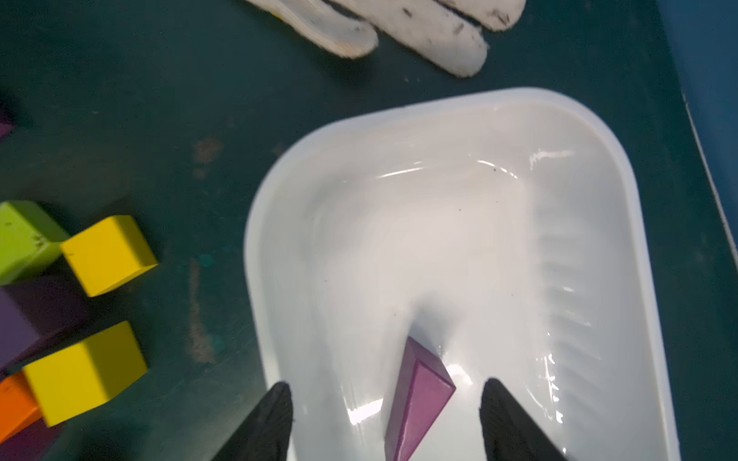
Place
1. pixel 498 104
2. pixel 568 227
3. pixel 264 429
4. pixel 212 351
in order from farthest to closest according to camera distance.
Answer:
pixel 212 351
pixel 568 227
pixel 498 104
pixel 264 429

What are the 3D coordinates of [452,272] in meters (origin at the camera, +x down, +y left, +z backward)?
(0.024, -0.051, -0.184)

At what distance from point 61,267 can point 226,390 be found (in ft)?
0.365

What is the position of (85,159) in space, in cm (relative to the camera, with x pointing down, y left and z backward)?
(-3.7, 15.7, -17.5)

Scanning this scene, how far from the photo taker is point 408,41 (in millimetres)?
177

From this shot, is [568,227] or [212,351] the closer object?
[568,227]

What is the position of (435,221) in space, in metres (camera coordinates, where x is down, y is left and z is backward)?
(-0.005, -0.041, -0.183)

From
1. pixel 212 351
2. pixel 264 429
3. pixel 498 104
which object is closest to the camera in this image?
pixel 264 429

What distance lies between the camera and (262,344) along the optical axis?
118mm

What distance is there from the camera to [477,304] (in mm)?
186

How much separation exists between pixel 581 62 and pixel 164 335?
0.964 feet

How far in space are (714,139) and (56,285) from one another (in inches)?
15.91

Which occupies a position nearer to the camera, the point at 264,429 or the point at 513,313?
the point at 264,429

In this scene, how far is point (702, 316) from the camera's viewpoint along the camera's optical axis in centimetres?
19.6

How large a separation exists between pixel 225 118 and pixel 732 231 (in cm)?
32.9

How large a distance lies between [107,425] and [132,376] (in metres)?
0.037

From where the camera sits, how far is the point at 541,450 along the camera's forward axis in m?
0.068

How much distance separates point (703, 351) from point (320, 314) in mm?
252

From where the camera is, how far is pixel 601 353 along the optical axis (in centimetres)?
15.5

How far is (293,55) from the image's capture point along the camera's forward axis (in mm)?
179

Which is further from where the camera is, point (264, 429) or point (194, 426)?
point (194, 426)

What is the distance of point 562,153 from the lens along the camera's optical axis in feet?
0.472

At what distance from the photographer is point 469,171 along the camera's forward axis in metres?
0.182
